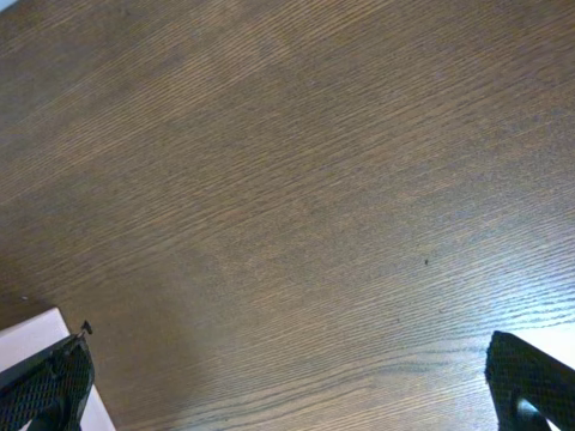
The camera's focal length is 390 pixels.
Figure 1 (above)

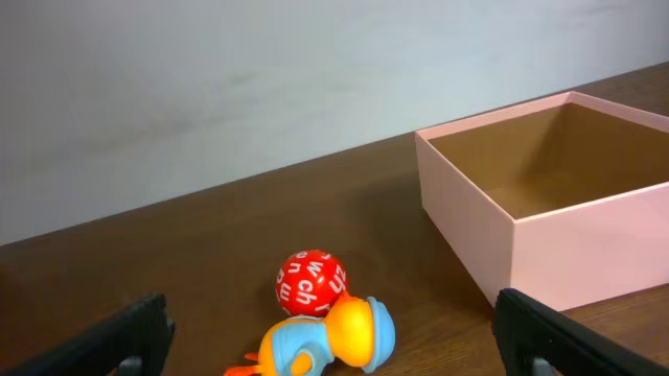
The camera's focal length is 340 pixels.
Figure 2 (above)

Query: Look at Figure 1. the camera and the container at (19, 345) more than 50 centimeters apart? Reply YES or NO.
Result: NO
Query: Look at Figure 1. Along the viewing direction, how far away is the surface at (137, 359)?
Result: The surface at (137, 359) lies at roughly 35.7 centimeters from the camera.
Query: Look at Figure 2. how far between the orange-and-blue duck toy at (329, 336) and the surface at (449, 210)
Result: Measured in 3D, the distance from the orange-and-blue duck toy at (329, 336) to the surface at (449, 210) is 16.7 centimeters.
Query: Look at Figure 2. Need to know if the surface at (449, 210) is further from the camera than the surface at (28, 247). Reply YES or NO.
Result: NO
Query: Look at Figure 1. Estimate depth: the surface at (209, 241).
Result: The range from the camera to the surface at (209, 241) is 33.4 centimeters.
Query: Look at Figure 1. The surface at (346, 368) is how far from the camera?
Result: The depth of the surface at (346, 368) is 32.8 centimeters.
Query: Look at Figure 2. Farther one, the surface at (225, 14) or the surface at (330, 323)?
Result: Between the surface at (225, 14) and the surface at (330, 323), the greater distance from the camera belongs to the surface at (225, 14).
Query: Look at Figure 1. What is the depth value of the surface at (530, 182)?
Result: Seen from the camera, the surface at (530, 182) lies at a depth of 29.2 centimeters.
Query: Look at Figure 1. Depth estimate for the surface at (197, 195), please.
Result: Along the camera's viewing axis, the surface at (197, 195) is 33.1 centimeters out.
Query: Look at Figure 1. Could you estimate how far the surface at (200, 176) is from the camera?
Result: The range from the camera to the surface at (200, 176) is 32.8 centimeters.
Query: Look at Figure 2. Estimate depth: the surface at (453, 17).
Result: In camera coordinates, the surface at (453, 17) has a depth of 57.8 centimeters.
